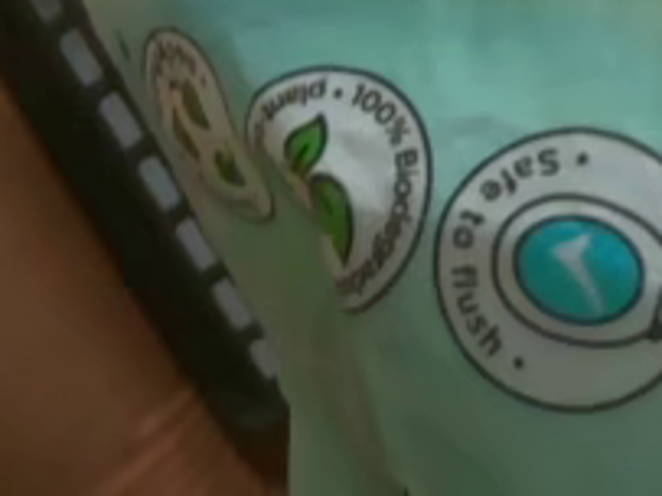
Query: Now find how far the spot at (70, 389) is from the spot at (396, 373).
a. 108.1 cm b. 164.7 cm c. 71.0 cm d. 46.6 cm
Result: d
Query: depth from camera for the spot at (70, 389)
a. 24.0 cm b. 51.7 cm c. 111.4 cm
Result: b
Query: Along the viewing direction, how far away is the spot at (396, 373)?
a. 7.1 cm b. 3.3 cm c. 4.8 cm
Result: a
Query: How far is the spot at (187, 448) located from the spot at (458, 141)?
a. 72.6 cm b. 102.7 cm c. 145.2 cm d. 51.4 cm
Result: d
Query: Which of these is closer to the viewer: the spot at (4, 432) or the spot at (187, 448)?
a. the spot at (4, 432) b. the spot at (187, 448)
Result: a
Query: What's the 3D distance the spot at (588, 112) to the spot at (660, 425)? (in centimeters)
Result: 2.0 cm
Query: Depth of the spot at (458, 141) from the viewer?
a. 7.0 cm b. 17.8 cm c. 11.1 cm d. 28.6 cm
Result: a
